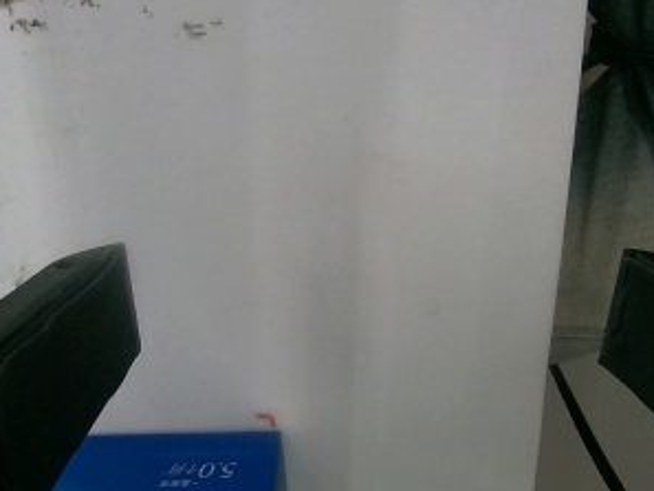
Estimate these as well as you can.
- How far would I have to move to get from point x=223, y=155 to point x=311, y=445 in a straight line? I need it in inches. Round it. Spell it out.
- Six inches
- Checking: how far is point x=401, y=137 from my camera right now? I need it in inches. Round it. Spell it out.
- Eight inches
- Distance from camera to point x=128, y=214: does it exceed 10 inches? Return a boolean.
- False
- Let me know the depth of point x=322, y=36. I need it in inches. Round it. Spell it out.
- Eight inches
- Along the viewing direction, how far away is point x=441, y=430? I need it in inches. Round it. Spell it out.
- Ten inches
- Measured from the camera, is point x=223, y=155 farther than point x=311, y=445? Return a boolean.
- False
